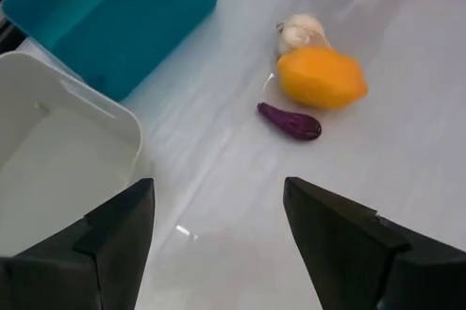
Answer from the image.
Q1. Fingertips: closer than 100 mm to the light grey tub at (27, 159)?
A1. No.

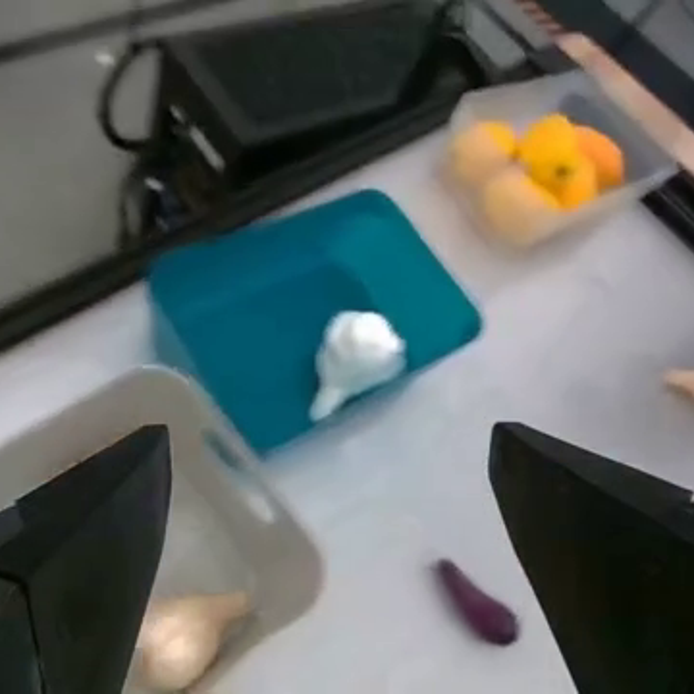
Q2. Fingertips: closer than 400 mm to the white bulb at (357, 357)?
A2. Yes.

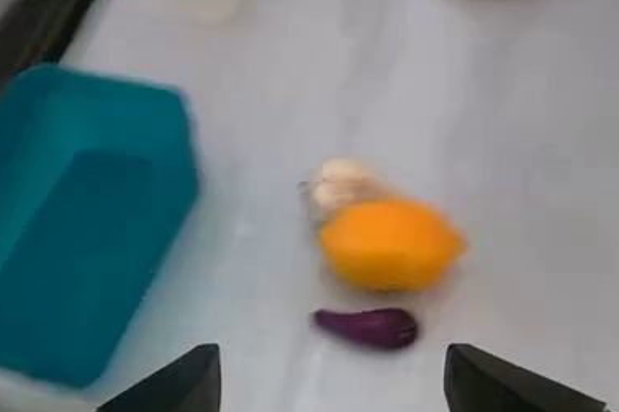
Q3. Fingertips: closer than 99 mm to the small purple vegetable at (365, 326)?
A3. No.

